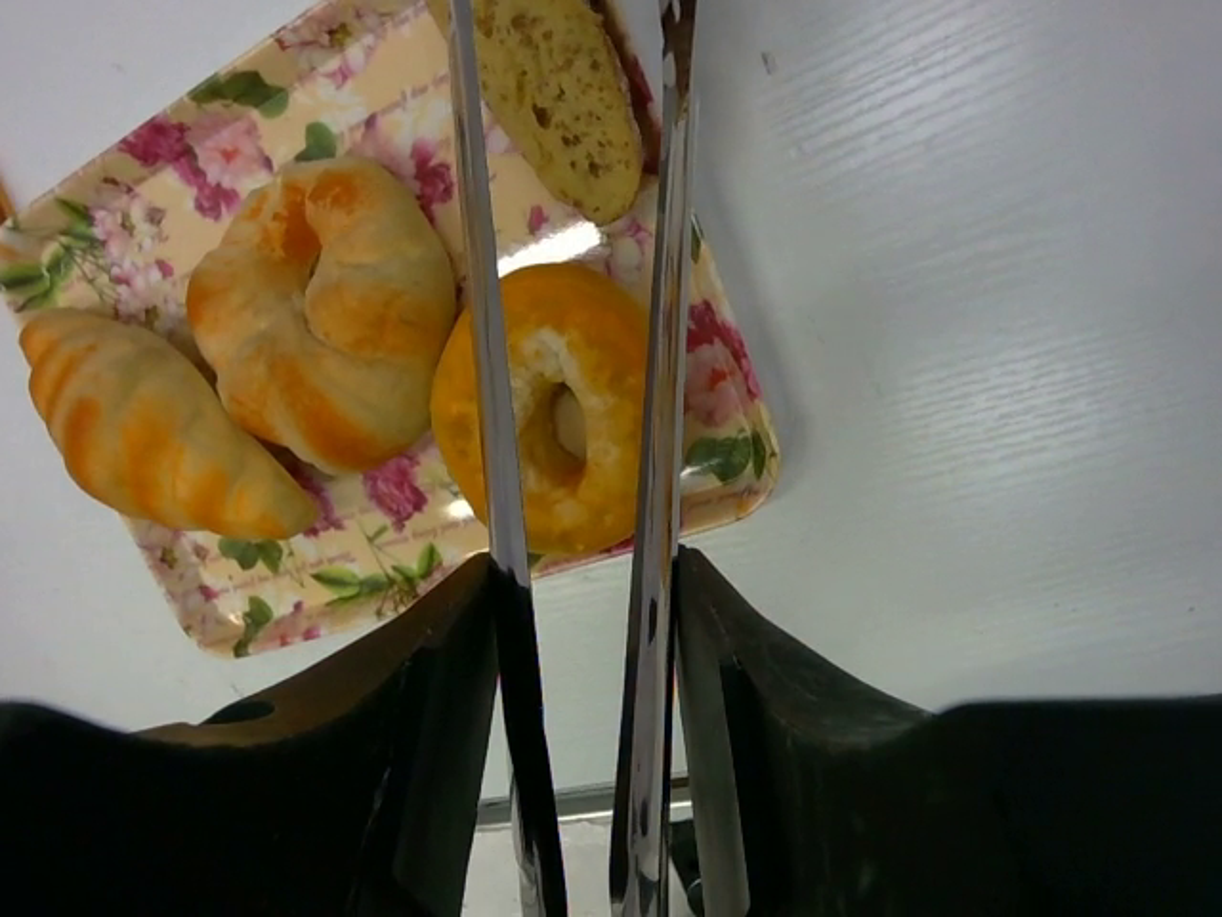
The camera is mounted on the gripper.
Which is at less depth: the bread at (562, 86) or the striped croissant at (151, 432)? bread
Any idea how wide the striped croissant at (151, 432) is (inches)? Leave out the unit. 2.3
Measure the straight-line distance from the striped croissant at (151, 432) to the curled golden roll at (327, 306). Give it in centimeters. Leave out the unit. 8.4
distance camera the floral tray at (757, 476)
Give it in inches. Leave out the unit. 10.2
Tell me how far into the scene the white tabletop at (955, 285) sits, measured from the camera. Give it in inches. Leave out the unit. 9.1
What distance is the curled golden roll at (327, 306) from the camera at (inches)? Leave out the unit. 9.6
